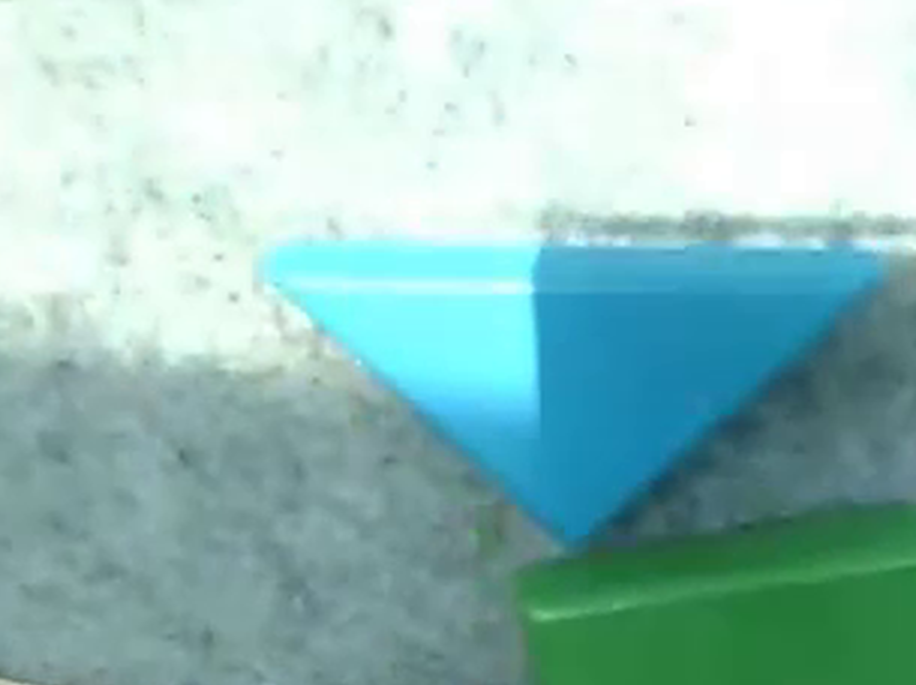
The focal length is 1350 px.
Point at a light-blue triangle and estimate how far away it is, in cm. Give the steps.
Position in the image: (578, 368)
Opposite edges: (571, 542), (573, 247)
Size in pixels = √((573 − 571)² + (542 − 247)²) = 295 px
True size ≈ 2.5 cm
Depth = focal length × true size / size in pixels = 1350 × 2.5 / 295 = 11.4 cm
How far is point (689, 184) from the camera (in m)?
0.111
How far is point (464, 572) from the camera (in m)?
0.126
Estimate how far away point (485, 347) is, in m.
0.107
